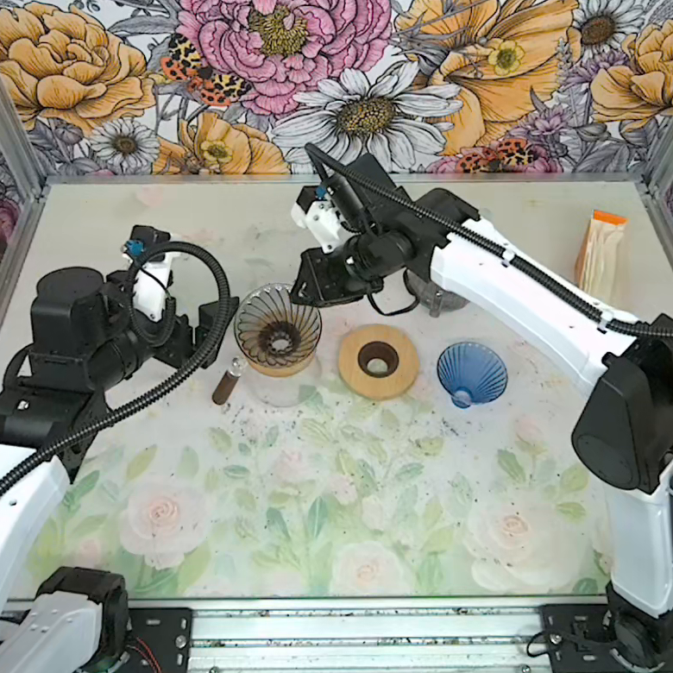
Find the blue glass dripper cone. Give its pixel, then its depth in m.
(470, 374), 0.939 m
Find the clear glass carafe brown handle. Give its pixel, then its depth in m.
(291, 388), 0.962 m
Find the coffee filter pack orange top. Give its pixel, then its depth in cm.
(600, 257), 101.5 cm
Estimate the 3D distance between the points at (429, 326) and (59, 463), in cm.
62.2
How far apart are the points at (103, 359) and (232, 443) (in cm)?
35.1
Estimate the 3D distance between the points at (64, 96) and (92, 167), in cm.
16.6
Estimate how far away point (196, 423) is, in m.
0.93
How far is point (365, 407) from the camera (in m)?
0.94
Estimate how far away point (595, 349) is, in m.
0.52
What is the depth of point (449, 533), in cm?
83.6
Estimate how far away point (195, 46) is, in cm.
106.5
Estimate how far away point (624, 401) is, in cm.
48.5
